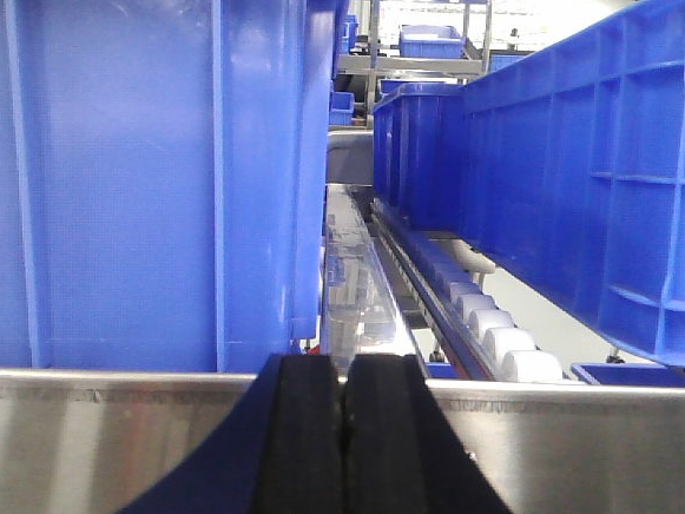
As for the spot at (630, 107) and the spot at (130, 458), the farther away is the spot at (630, 107).
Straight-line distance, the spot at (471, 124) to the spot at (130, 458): 18.9 in.
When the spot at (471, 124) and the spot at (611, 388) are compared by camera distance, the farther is the spot at (471, 124).
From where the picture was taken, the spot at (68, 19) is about 7.3 in away.
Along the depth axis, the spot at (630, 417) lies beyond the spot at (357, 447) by 4.8 in.
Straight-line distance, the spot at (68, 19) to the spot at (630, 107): 9.6 in.
